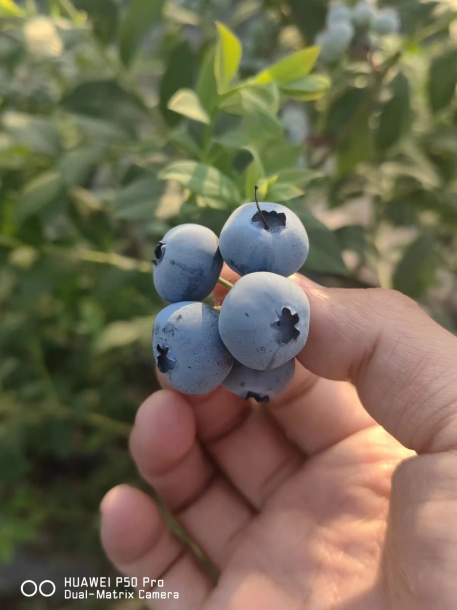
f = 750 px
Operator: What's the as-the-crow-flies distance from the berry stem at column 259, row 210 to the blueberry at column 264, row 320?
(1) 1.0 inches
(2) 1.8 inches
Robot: (1) 1.0 inches
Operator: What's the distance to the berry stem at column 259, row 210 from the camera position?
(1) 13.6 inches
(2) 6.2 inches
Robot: (2) 6.2 inches
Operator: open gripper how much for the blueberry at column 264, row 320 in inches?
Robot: 0.7 inches.
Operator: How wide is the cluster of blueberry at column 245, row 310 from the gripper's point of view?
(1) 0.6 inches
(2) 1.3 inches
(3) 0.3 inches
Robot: (2) 1.3 inches
